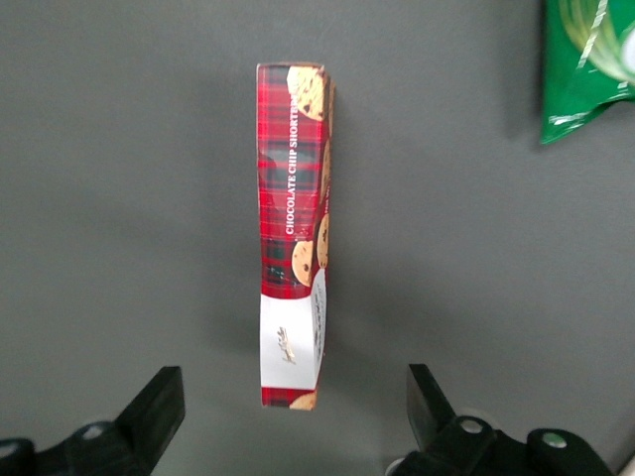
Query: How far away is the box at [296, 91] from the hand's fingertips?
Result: The separation between the fingertips and the box measures 160 mm.
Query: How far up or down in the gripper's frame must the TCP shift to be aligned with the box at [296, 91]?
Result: In the gripper's own frame, the vertical correction needed to align with the box at [296, 91] is 131 mm up.
